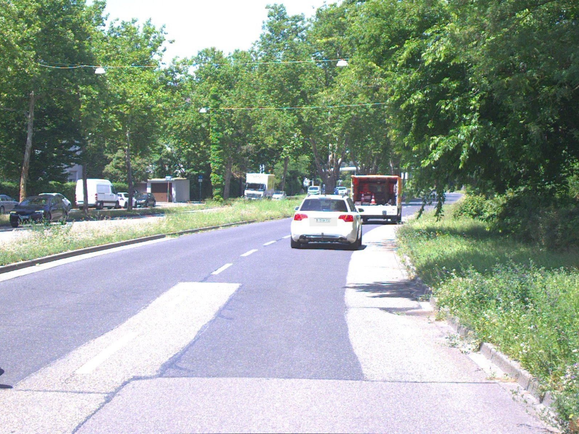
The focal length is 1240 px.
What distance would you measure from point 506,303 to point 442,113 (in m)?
18.4

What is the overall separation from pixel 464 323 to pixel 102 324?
4.00 meters

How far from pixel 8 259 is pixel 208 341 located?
33.7ft

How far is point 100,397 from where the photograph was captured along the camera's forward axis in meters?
8.79

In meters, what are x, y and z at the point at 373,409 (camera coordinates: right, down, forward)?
(0.57, 1.29, 8.36)

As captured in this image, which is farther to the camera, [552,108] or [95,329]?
[552,108]

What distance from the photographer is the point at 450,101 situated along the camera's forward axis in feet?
98.8

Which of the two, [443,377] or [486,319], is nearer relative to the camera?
[443,377]

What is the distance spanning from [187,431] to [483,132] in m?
22.2

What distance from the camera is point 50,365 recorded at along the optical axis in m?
10.1

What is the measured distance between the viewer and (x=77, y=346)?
447 inches

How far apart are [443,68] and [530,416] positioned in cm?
2272

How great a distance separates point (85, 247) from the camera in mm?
26765

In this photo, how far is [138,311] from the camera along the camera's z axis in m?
14.6

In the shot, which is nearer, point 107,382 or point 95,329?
point 107,382

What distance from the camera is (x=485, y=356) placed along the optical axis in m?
11.2

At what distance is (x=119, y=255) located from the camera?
82.3ft

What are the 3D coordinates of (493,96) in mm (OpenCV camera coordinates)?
(4554, -2693, 27796)

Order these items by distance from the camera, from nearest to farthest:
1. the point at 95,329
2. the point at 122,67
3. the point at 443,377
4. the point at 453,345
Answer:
the point at 443,377
the point at 453,345
the point at 95,329
the point at 122,67

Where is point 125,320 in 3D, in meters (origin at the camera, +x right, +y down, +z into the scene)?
(-1.84, 1.15, 13.83)

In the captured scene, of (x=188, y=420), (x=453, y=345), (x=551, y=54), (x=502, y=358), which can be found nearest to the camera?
(x=188, y=420)

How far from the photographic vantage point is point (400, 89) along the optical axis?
30673 millimetres

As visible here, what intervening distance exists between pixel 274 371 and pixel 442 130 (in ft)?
71.9
